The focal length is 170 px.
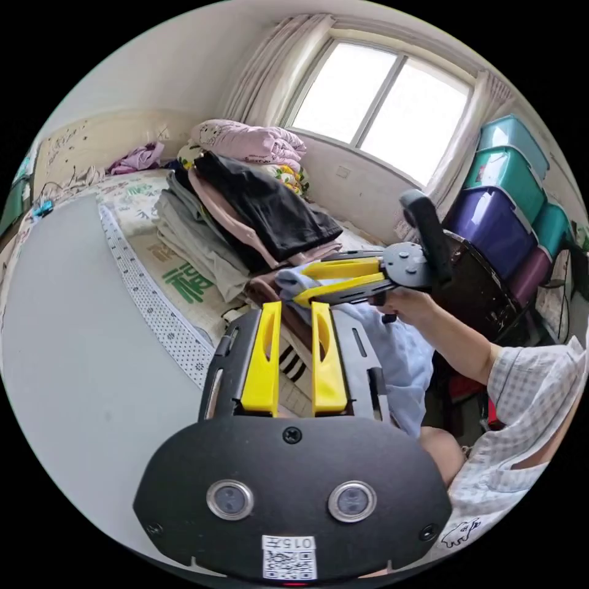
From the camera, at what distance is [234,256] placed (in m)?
0.290

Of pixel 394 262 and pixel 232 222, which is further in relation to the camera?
pixel 232 222

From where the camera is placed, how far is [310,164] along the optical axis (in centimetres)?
109.0

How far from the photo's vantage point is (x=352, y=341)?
87 millimetres

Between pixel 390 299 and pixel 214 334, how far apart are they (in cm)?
23.7

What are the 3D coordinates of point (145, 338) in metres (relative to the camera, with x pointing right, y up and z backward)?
(-0.190, -0.048, -0.162)

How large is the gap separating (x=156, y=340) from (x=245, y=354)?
0.589 ft

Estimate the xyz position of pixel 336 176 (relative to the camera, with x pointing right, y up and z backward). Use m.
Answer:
(0.298, 0.927, -1.079)

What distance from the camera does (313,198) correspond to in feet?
3.989

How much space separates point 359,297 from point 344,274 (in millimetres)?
50

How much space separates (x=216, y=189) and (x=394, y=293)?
1.230 ft

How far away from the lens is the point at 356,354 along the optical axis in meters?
0.080

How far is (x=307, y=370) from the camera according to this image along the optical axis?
0.230 meters

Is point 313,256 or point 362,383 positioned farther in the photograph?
point 313,256

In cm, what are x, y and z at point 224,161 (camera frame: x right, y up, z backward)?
(-15.9, 30.3, -28.2)

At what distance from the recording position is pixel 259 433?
45 millimetres

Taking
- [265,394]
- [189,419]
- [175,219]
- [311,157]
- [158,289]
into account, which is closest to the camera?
[265,394]

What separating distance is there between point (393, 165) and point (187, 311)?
147.5 cm

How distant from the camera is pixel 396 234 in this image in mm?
1074

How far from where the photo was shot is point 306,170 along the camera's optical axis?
1.121m

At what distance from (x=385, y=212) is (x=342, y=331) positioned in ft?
4.326

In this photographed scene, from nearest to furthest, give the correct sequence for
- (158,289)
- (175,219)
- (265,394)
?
(265,394) → (158,289) → (175,219)

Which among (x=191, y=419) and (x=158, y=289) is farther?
(x=158, y=289)
